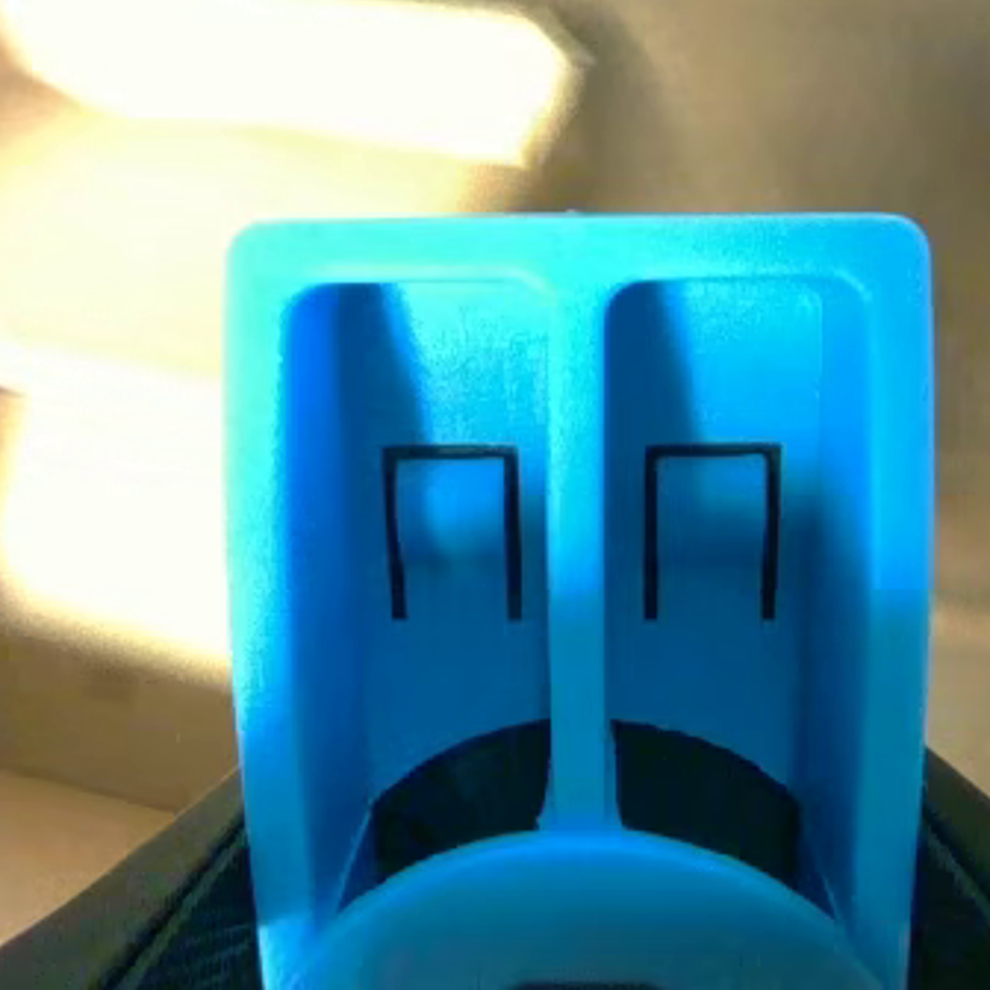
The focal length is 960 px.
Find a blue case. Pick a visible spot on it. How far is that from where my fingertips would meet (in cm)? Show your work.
Where the fingertips would meet: pixel (587, 806), depth: about 9.5 cm
Blue case: pixel (581, 413), depth: about 6.9 cm
Ahead = object depth - fingertip depth = 6.9 - 9.5 = -2.6 cm
Right of the fingertips: about 0.0 cm
Down from the fingertips: about -3.8 cm
Straight-line distance = sqrt(ahead^2 + right^2 + down^2) = sqrt((-2.6)^2 + 0.0^2 + (-3.8)^2) = 4.6 cm
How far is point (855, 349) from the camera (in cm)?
7.1
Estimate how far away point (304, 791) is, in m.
0.072
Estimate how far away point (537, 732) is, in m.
0.080
